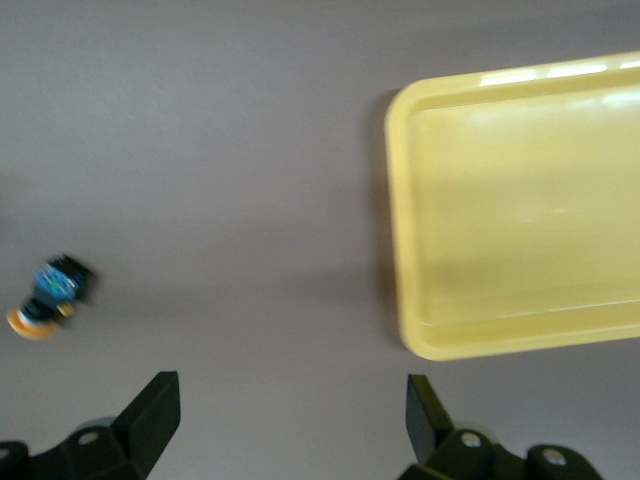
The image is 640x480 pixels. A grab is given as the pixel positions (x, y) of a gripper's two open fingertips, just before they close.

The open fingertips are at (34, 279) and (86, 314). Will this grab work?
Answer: Yes

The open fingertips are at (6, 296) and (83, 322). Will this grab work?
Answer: Yes

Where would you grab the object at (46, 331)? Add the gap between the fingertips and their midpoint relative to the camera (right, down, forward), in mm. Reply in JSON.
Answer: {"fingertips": [[22, 288], [92, 309]], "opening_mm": 70, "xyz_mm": [-265, 57, 384]}

